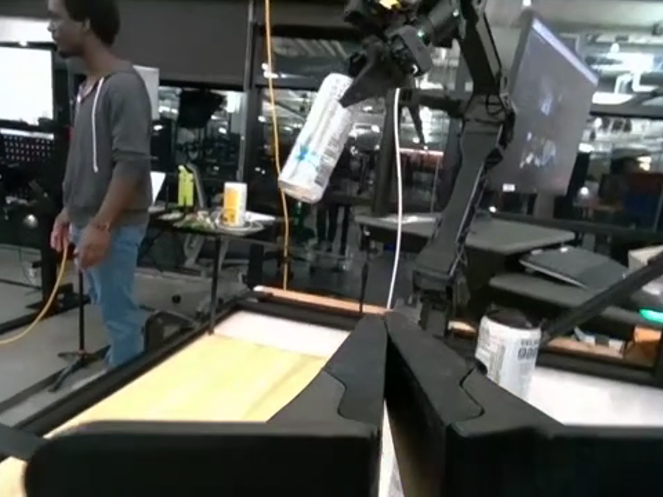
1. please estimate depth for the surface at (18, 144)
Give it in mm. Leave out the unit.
2266
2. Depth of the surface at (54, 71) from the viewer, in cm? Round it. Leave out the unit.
360
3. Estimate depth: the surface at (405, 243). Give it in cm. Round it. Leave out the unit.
118
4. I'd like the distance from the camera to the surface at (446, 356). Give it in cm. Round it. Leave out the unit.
8
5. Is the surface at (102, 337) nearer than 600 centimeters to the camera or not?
yes
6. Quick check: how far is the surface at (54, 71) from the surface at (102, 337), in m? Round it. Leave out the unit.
2.36
